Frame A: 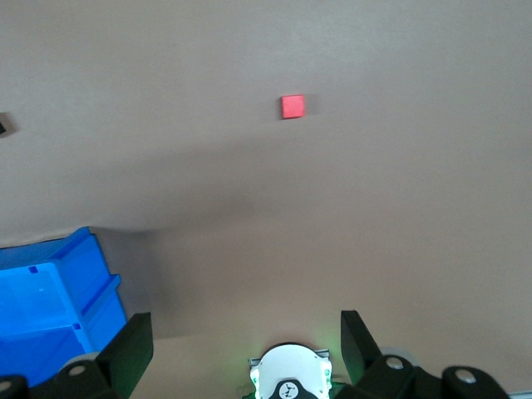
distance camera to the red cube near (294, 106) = 0.535 m
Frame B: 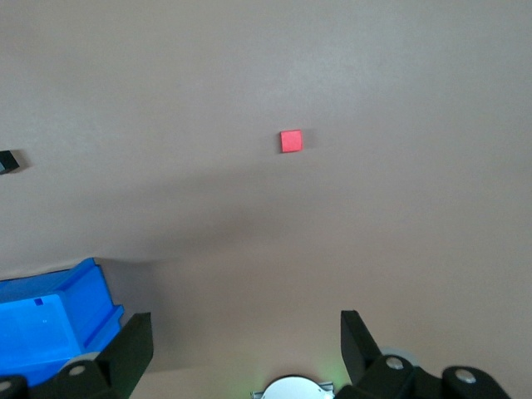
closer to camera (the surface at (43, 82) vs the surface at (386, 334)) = the surface at (43, 82)
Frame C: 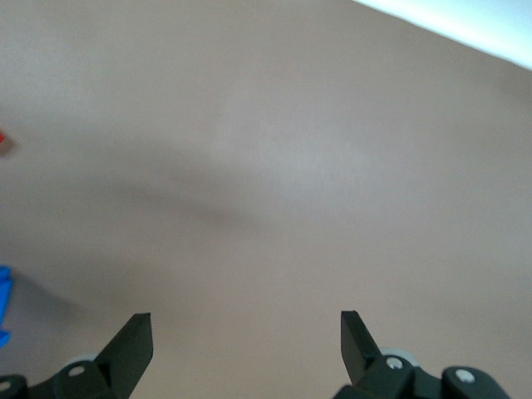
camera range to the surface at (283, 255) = 0.561 m
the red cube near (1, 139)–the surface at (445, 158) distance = 0.738 m
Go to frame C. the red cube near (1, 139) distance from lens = 0.519 m
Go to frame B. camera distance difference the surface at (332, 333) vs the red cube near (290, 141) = 0.124 m
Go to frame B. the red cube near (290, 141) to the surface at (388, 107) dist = 0.184 m
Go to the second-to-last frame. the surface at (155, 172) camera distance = 0.606 m
